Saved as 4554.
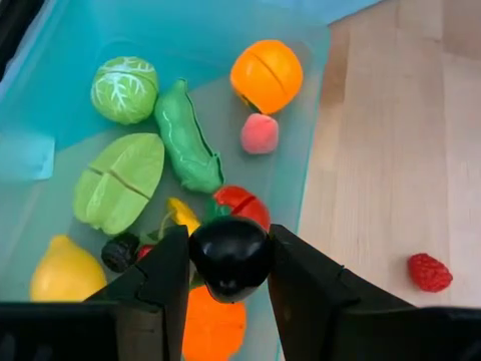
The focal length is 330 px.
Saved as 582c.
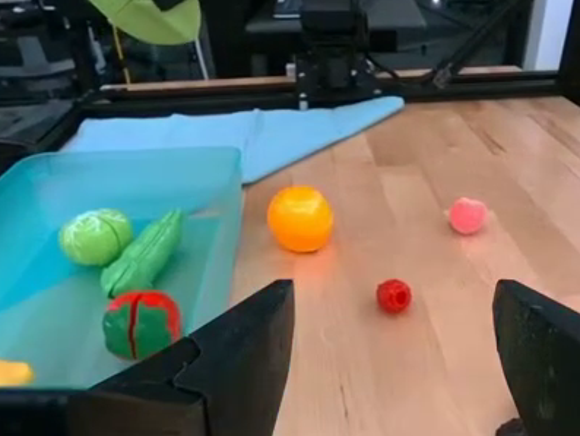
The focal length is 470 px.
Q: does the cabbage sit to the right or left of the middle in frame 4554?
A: left
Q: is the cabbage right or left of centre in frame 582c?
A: left
